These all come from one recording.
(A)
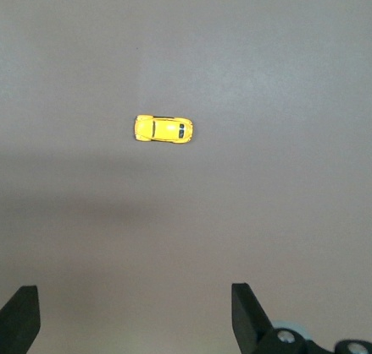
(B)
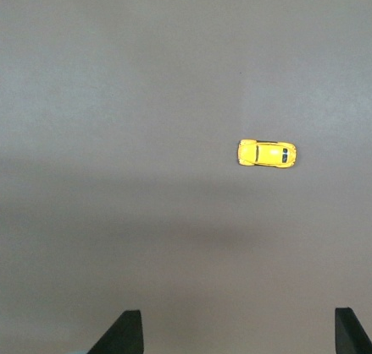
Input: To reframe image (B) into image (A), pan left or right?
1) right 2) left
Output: 1)
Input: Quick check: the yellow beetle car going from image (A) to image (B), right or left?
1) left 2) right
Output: 2)
